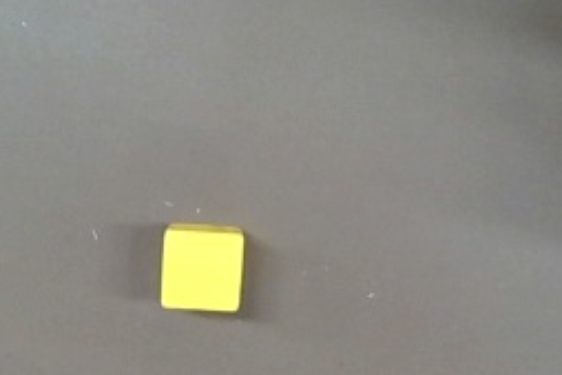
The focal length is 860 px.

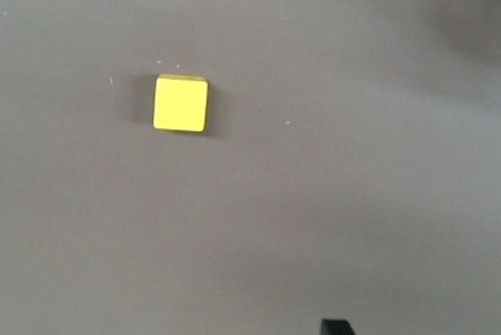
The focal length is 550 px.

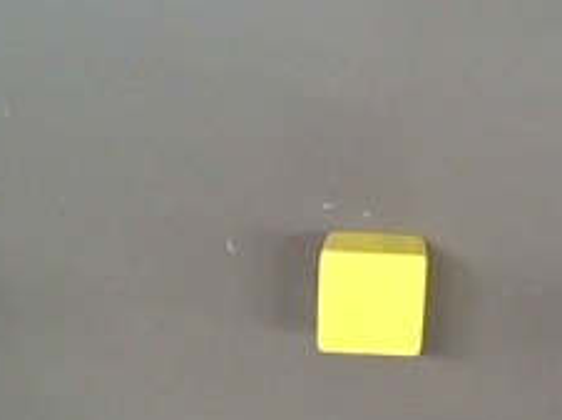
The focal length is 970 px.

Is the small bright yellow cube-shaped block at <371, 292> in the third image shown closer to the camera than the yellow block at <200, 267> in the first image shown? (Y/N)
Y
